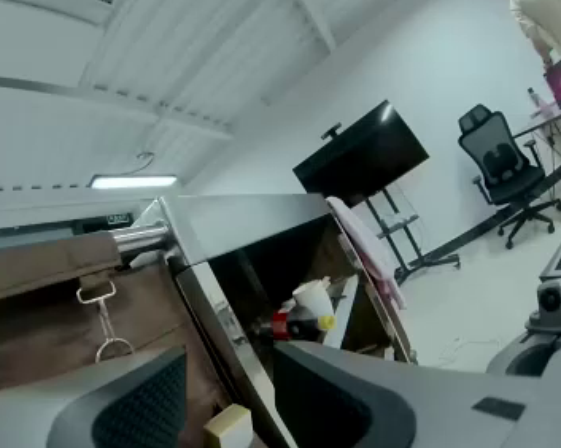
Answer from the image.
Q: How far back from the lens is the spot at column 237, row 215, in centimetres?
A: I'd estimate 32 cm.
Q: Where in the image do you see a cream-coloured block, and how far from the camera (in centimetres)? It may not be in the frame, in which case answer 'null'.
A: column 228, row 437, 15 cm
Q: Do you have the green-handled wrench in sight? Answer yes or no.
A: No.
